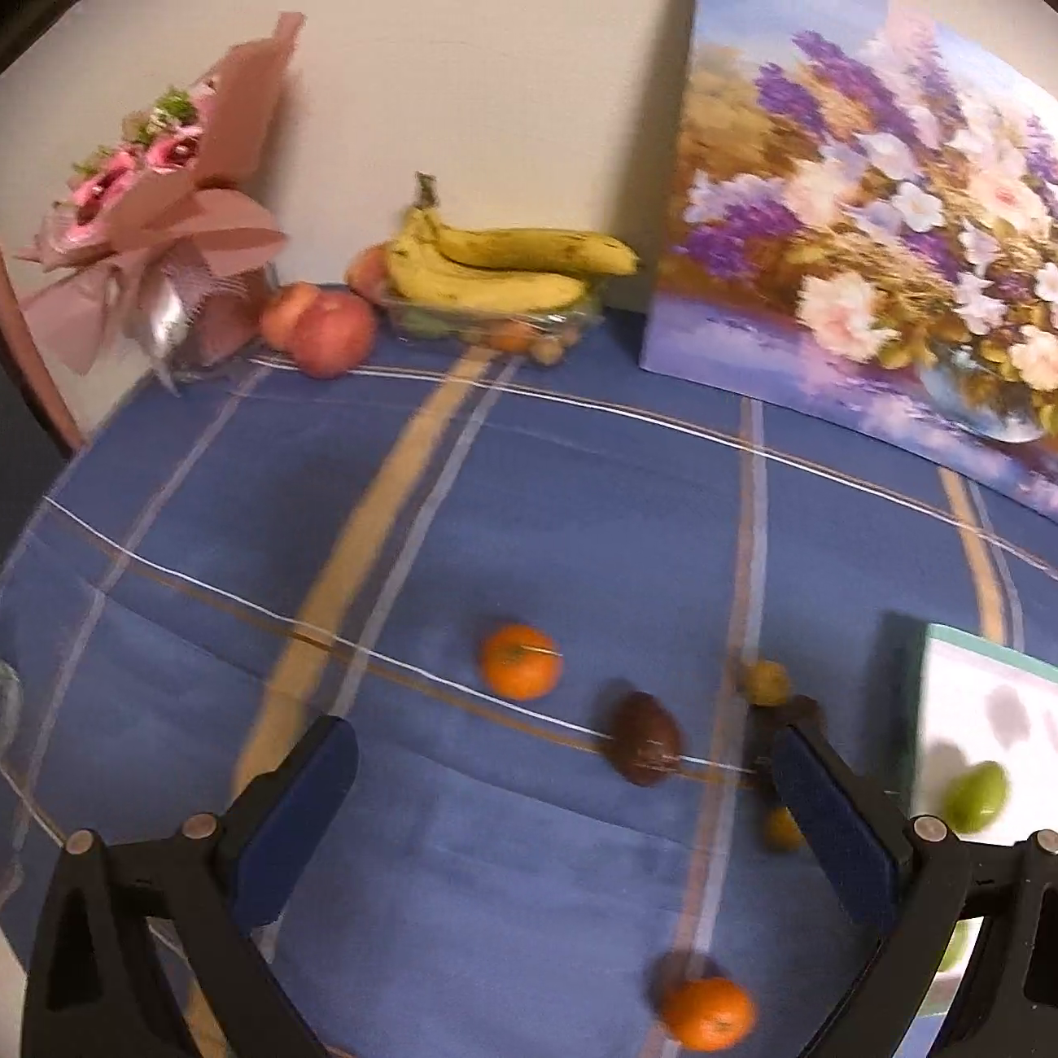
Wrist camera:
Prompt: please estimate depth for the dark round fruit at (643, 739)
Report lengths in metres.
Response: It's roughly 0.207 metres from the lens.

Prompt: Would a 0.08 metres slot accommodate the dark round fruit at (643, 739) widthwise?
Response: yes

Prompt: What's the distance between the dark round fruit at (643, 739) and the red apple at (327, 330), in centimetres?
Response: Looks like 36.9 centimetres.

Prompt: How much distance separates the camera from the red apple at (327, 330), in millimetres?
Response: Maybe 335 millimetres.

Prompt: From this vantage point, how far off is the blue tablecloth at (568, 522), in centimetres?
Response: Depth: 29.5 centimetres.

